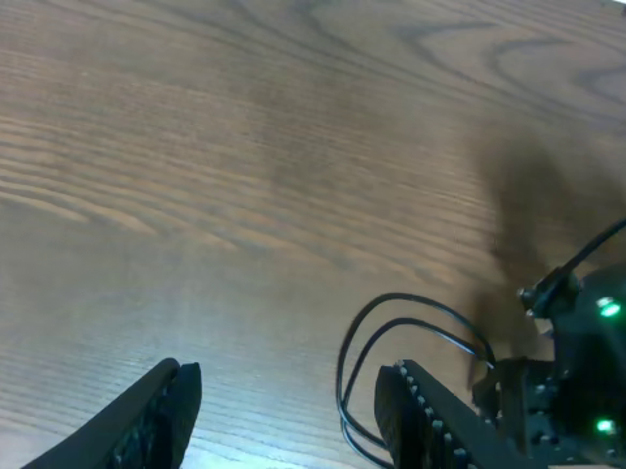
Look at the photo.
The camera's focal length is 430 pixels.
Query: Judging from the image, how far is the spot at pixel (500, 323) from the spot at pixel (459, 185) (centimetres)?
Result: 13.9 cm
Query: the depth at the spot at pixel (50, 149) (centimetres)?
Result: 36.6 cm
Query: How far from the camera would you say the spot at pixel (459, 185) is (centimetres)?
Result: 42.8 cm
Query: I'm checking: the spot at pixel (500, 323) further than 70 cm from the camera?
Result: no
Query: Guess how far the spot at pixel (17, 276) is from the lens. Report lengths in centimetres.
Result: 34.8 cm
Query: Can you tell how far the spot at pixel (270, 107) is from the camera (centimetres)?
Result: 40.5 cm
Query: What distance is there between the spot at pixel (288, 437) and the spot at pixel (50, 149) (centimetres)?
Result: 33.3 cm
